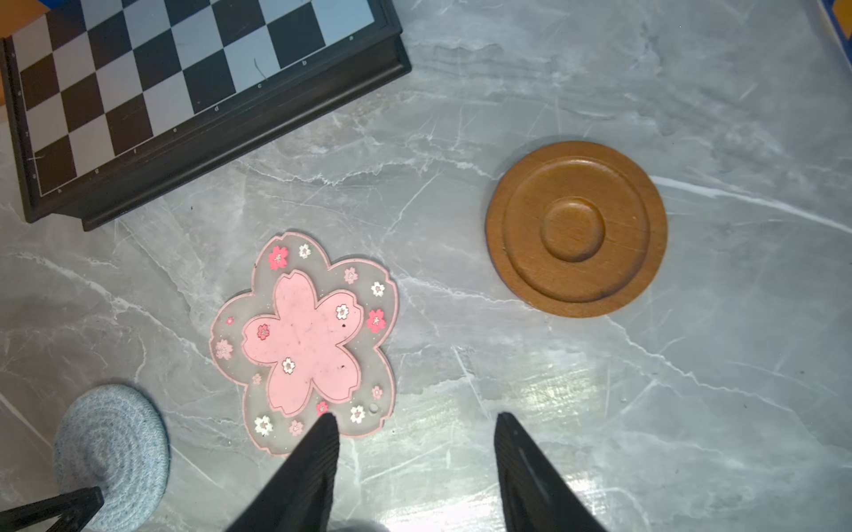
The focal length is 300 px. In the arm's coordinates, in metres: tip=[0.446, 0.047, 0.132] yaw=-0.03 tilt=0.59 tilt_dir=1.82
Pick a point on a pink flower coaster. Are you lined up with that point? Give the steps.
Pink flower coaster: at (297, 335)
Where the gripper would land: (442, 351)
Error right in the image ≈ -0.109 m
Error up in the image ≈ 0.009 m
Image right, in the arm's axes = (cos(yaw), sin(yaw)) = (cos(-0.03), sin(-0.03)) = (1.000, -0.030)
Image up, in the arm's axes = (-sin(yaw), cos(yaw)) = (0.030, 1.000)
Move = error right · image right + error up · image up = -0.109 · (1.000, -0.030) + 0.009 · (0.030, 1.000) = (-0.109, 0.012) m
New position = tip + move = (0.446, 0.047) + (-0.109, 0.012) = (0.337, 0.059) m
Length of the move = √((-0.109)² + 0.012²) = 0.110 m
Lined up (within 0.02 m)? 0.110 ≥ 0.02, so no
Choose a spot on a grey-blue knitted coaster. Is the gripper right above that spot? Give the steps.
Grey-blue knitted coaster: at (111, 447)
Where the gripper would land: (442, 351)
Error right in the image ≈ -0.265 m
Error up in the image ≈ -0.078 m
Image right, in the arm's axes = (cos(yaw), sin(yaw)) = (cos(-0.03), sin(-0.03)) = (1.000, -0.030)
Image up, in the arm's axes = (-sin(yaw), cos(yaw)) = (0.030, 1.000)
Move = error right · image right + error up · image up = -0.265 · (1.000, -0.030) + (-0.078) · (0.030, 1.000) = (-0.267, -0.070) m
New position = tip + move = (0.446, 0.047) + (-0.267, -0.070) = (0.179, -0.023) m
Length of the move = √((-0.267)² + (-0.070)²) = 0.276 m
Lined up (within 0.02 m)? 0.276 ≥ 0.02, so no
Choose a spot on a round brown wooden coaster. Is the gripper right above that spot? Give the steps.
Round brown wooden coaster: at (575, 224)
Where the gripper would land: (442, 351)
Error right in the image ≈ 0.090 m
Error up in the image ≈ 0.081 m
Image right, in the arm's axes = (cos(yaw), sin(yaw)) = (cos(-0.03), sin(-0.03)) = (1.000, -0.030)
Image up, in the arm's axes = (-sin(yaw), cos(yaw)) = (0.030, 1.000)
Move = error right · image right + error up · image up = 0.090 · (1.000, -0.030) + 0.081 · (0.030, 1.000) = (0.092, 0.078) m
New position = tip + move = (0.446, 0.047) + (0.092, 0.078) = (0.538, 0.125) m
Length of the move = √(0.092² + 0.078²) = 0.121 m
Lined up (within 0.02 m)? 0.121 ≥ 0.02, so no
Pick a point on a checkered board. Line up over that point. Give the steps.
Checkered board: at (125, 67)
Where the gripper would land: (442, 351)
Error right in the image ≈ -0.238 m
Error up in the image ≈ 0.200 m
Image right, in the arm's axes = (cos(yaw), sin(yaw)) = (cos(-0.03), sin(-0.03)) = (1.000, -0.030)
Image up, in the arm's axes = (-sin(yaw), cos(yaw)) = (0.030, 1.000)
Move = error right · image right + error up · image up = -0.238 · (1.000, -0.030) + 0.200 · (0.030, 1.000) = (-0.232, 0.207) m
New position = tip + move = (0.446, 0.047) + (-0.232, 0.207) = (0.214, 0.254) m
Length of the move = √((-0.232)² + 0.207²) = 0.311 m
Lined up already (within 0.02 m)? 0.311 ≥ 0.02, so no
